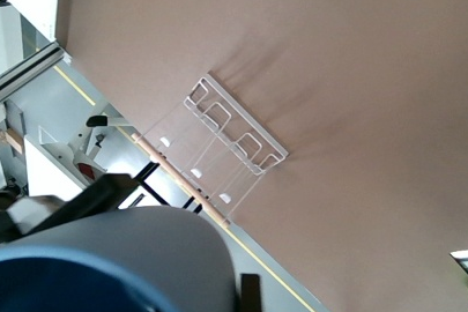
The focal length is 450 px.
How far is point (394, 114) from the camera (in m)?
0.663
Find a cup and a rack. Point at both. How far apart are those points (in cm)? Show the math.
Cup: pixel (82, 311), depth: about 17.4 cm
Rack: pixel (221, 143), depth: about 96.3 cm
Offset in the image plane: about 5.9 cm
Depth offset = 96.3 - 17.4 = 78.9 cm
Total distance = sqrt(offset in the image plane^2 + depth offset^2) = sqrt(5.9^2 + 78.9^2) = 79.1 cm
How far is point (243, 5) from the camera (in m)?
0.699
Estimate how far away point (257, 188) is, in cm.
107.7
